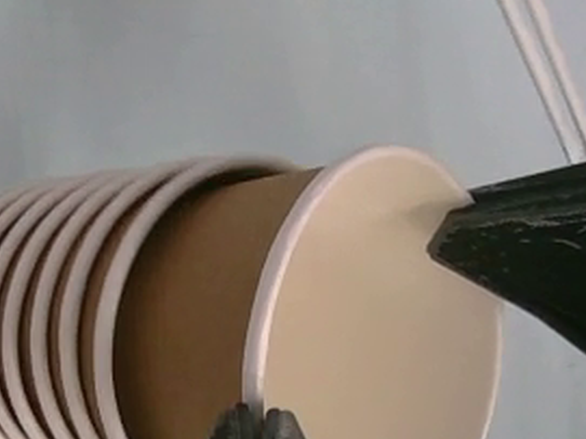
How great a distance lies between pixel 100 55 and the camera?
0.378 metres

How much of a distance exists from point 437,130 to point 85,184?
1.097 feet

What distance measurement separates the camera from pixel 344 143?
474mm

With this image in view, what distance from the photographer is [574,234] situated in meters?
0.183

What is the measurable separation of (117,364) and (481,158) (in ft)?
1.350

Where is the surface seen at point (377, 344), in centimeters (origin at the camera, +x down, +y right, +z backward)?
(3.2, 2.1, -21.1)

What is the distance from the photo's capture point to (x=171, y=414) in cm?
16.9

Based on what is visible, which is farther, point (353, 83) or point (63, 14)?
point (353, 83)

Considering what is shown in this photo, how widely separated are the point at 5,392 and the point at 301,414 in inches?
2.94

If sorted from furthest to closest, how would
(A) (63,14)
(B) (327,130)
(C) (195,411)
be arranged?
1. (B) (327,130)
2. (A) (63,14)
3. (C) (195,411)

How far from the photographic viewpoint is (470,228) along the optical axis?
19.2 centimetres

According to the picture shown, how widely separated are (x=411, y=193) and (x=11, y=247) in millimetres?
103

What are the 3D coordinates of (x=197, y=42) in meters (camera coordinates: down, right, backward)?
(-0.083, -0.045, -0.412)

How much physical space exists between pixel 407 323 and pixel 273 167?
0.167 ft

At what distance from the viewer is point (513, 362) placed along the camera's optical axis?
575 millimetres

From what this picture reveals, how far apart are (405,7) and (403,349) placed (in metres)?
0.337

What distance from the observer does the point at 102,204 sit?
203 mm

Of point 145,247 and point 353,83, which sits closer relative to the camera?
point 145,247

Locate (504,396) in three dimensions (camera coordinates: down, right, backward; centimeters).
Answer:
(12.1, 14.4, -56.9)

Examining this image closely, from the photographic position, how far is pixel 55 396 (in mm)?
189

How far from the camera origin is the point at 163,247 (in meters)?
0.185

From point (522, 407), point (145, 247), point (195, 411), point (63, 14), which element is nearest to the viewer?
point (195, 411)
